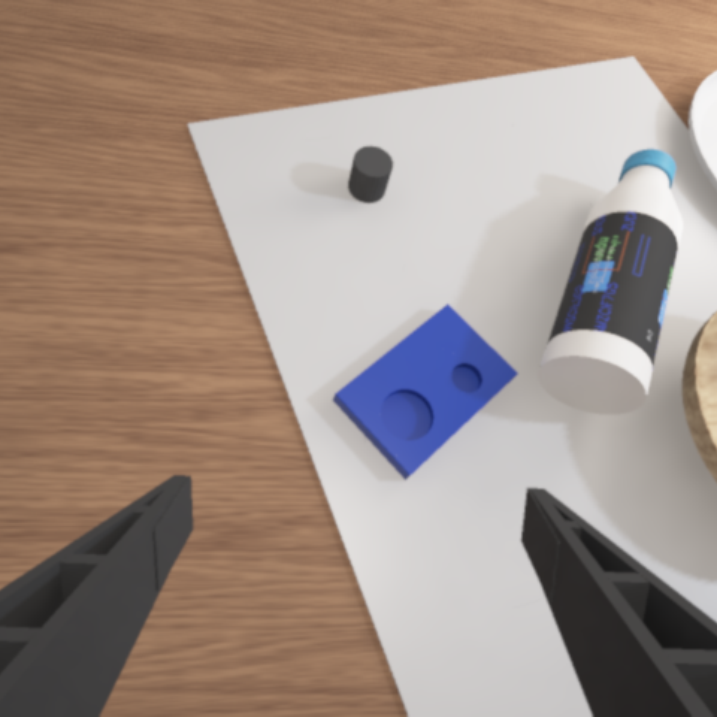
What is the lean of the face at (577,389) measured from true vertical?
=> 0 degrees.
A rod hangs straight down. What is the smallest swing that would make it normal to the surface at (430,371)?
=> 0 degrees.
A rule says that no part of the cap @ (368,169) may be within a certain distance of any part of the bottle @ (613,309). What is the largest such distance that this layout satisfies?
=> 4 in.
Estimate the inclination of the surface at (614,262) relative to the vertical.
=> 59 degrees.
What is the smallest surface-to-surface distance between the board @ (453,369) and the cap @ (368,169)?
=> 3 in.
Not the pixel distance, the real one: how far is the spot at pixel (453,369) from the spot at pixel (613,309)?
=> 3 in.
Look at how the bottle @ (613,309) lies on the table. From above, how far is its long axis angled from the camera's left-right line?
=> 66 degrees.
